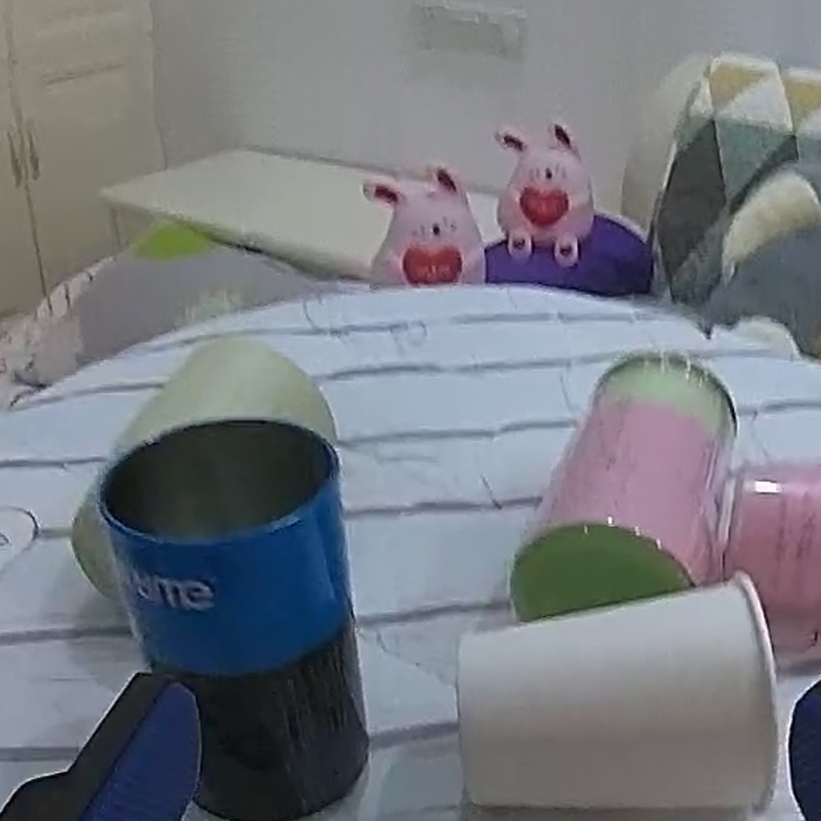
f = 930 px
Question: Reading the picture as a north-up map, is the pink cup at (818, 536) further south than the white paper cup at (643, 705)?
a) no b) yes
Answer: a

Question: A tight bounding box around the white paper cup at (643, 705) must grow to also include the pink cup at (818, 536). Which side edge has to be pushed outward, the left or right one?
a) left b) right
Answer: b

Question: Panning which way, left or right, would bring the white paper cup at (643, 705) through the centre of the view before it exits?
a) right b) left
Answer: a

